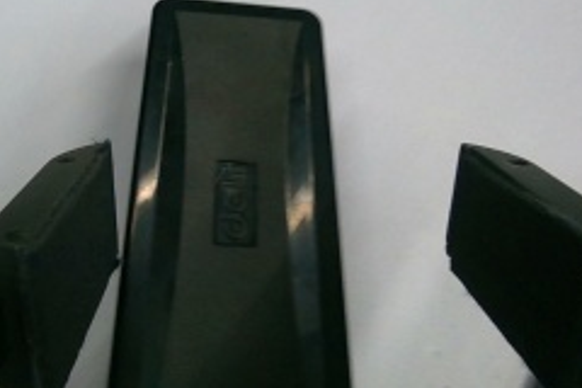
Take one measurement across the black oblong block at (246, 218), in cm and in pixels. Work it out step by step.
Physical size ~ 4.8 cm
Endpoints: (132, 218), (335, 218)
Size in pixels = 335 - 132 = 203 px
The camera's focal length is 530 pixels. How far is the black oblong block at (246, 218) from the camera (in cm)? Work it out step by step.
Distance from the camera = focal length * physical size / size in pixels = 530 * 4.8 / 203 = 12.5 cm
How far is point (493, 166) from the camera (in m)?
0.089
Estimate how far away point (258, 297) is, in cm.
11.4
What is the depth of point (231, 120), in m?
0.134
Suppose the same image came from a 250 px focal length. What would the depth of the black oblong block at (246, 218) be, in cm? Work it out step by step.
Distance from the camera = focal length * physical size / size in pixels = 250 * 4.8 / 203 = 5.9 cm
